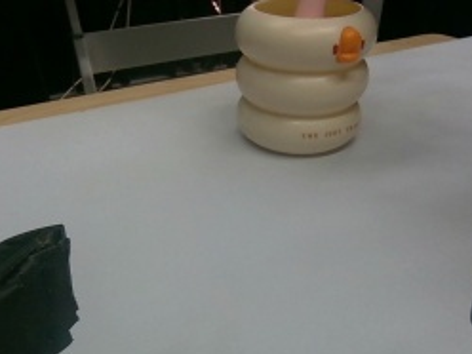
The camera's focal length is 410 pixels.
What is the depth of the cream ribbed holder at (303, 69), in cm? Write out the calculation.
Real span ≈ 9.7 cm
Edge pixels: (236, 77), (368, 77)
Apparent span = 368 - 236 = 132 px
Depth = focal length * real span / apparent span = 410 * 9.7 / 132 = 30.1 cm
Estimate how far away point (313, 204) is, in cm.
27.7
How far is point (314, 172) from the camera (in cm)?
31.0
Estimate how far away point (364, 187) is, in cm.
29.2
